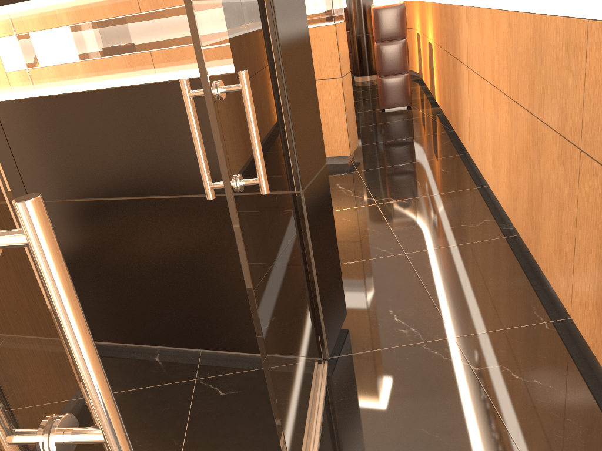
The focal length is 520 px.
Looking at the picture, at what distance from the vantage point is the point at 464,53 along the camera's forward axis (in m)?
4.85

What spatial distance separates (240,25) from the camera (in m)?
1.54

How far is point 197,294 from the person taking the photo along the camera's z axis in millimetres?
2641

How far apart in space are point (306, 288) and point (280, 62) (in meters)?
0.95

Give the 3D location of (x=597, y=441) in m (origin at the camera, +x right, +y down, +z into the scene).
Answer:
(1.11, 0.81, 1.96)

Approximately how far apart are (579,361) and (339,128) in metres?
3.69

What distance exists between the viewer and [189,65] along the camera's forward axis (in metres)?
2.14

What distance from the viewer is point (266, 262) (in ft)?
5.24

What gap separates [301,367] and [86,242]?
55.4 inches

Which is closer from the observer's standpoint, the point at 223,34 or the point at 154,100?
the point at 223,34

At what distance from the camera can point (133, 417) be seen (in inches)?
96.8

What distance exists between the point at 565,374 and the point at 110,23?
2.47m

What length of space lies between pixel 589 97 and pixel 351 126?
3.73 meters

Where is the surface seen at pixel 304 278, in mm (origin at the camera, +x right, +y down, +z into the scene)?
(17, 227, 2252)

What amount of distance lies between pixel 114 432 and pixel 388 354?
2187 mm

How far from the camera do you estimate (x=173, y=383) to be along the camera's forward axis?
8.71 ft

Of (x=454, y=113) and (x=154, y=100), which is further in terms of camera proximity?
(x=454, y=113)

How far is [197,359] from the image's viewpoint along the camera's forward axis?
2.81m

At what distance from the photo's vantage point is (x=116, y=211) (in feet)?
8.44

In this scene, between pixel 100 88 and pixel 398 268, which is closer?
pixel 100 88

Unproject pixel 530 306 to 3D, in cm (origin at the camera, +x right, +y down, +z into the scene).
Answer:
(123, 44, 280)

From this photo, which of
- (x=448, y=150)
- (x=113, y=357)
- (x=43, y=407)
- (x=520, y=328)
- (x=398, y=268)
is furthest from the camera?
(x=448, y=150)

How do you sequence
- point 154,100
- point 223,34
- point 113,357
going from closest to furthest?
point 223,34
point 154,100
point 113,357
